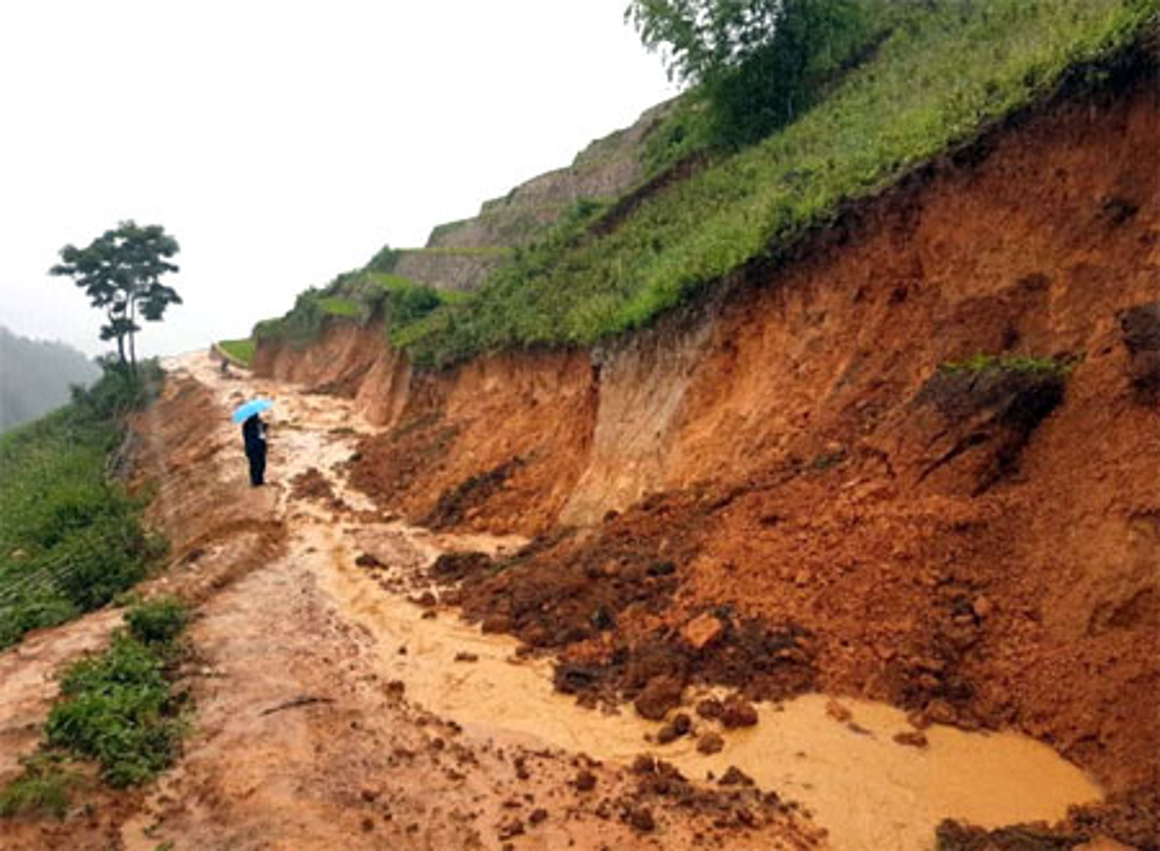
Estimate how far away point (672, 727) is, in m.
5.87
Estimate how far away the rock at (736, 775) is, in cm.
522.3
